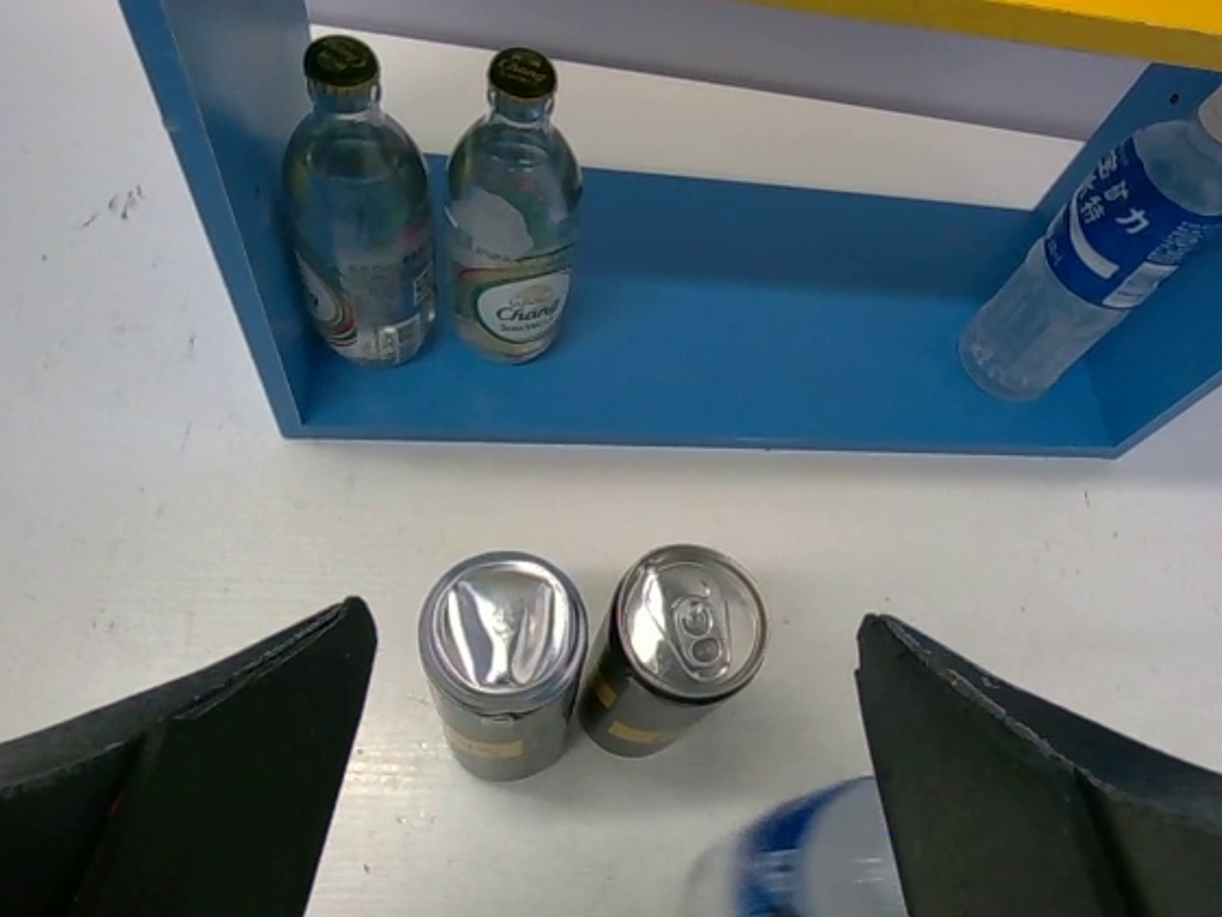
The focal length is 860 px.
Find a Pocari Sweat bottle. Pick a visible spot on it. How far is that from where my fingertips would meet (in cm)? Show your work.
Where the fingertips would meet: at (612, 629), depth ≈ 14.9 cm
Pocari Sweat bottle: at (1168, 186), depth ≈ 39.5 cm
Ahead = object depth − fingertip depth = 39.5 − 14.9 = 24.6 cm
Right of the fingertips ≈ 25.1 cm
Down from the fingertips ≈ -17.8 cm
Total distance = √(ahead² + right² + down²) = √(24.6² + 25.1² + (-17.8)²) = 39.4 cm
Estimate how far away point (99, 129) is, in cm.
50.0
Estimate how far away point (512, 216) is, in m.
0.379
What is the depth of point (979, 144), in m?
0.651
